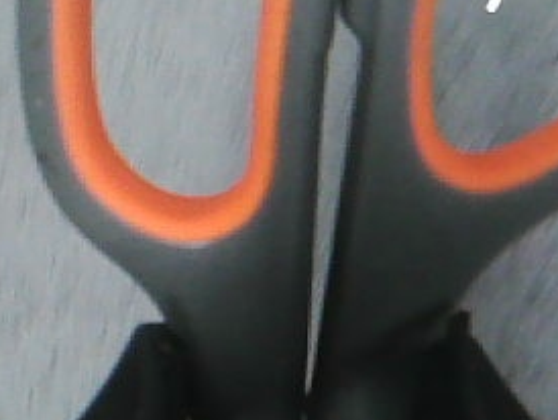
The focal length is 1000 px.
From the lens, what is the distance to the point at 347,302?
0.111m

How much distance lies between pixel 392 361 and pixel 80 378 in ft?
0.685

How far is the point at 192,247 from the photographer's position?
109mm

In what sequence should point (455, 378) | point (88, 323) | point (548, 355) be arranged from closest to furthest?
point (455, 378), point (548, 355), point (88, 323)

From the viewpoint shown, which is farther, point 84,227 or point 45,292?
point 45,292

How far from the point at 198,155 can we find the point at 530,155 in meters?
0.199

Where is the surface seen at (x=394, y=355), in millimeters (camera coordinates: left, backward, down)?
(-13, -113, 16)

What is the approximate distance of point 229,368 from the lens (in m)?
0.113

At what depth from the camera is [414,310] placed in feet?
0.365

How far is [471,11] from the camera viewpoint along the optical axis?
273mm

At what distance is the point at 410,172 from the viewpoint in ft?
0.349

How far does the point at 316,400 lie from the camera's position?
117mm

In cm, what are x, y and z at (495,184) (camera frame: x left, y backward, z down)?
(-2.3, -10.7, -0.3)

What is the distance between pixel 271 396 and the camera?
0.376ft

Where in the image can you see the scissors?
(349, 78)

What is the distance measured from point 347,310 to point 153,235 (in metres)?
0.023

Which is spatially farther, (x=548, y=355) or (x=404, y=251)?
(x=548, y=355)
